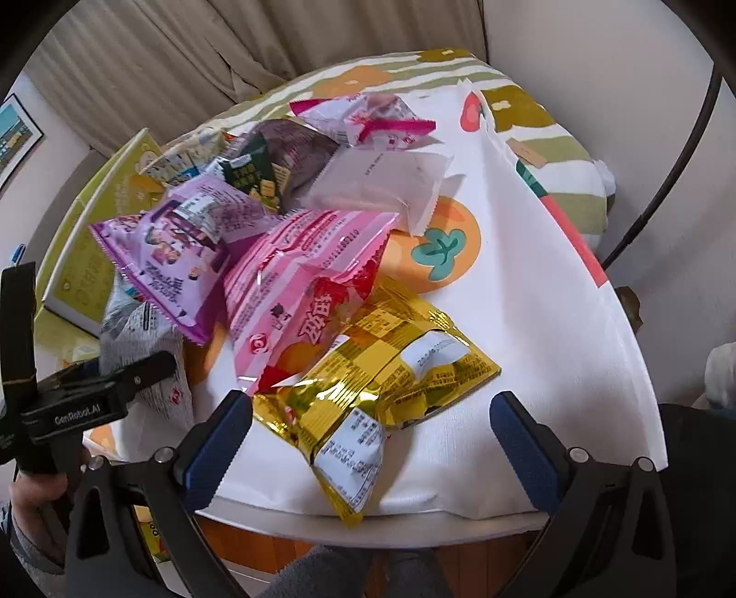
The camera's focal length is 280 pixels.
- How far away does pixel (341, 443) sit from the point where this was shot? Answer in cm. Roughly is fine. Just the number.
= 12
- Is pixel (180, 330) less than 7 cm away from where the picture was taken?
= no
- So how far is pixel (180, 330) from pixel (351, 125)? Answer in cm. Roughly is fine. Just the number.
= 22
